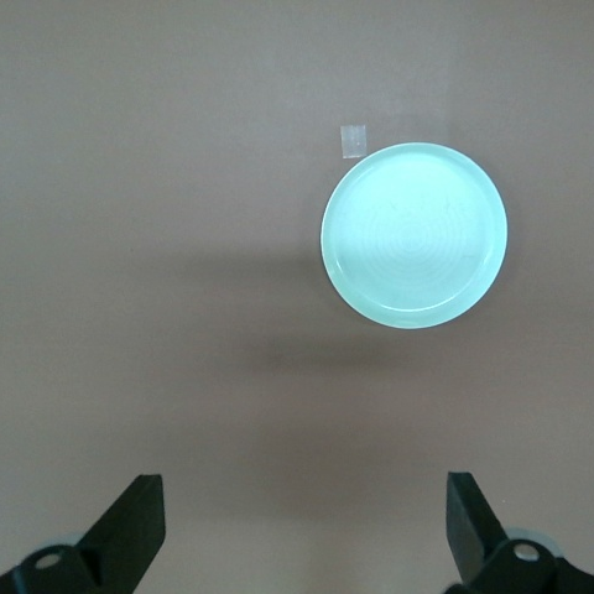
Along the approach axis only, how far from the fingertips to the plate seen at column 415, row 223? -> 331 millimeters
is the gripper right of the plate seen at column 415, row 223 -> No
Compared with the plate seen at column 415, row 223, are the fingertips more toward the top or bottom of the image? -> Bottom
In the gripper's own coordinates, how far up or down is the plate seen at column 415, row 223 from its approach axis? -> 113 millimeters up
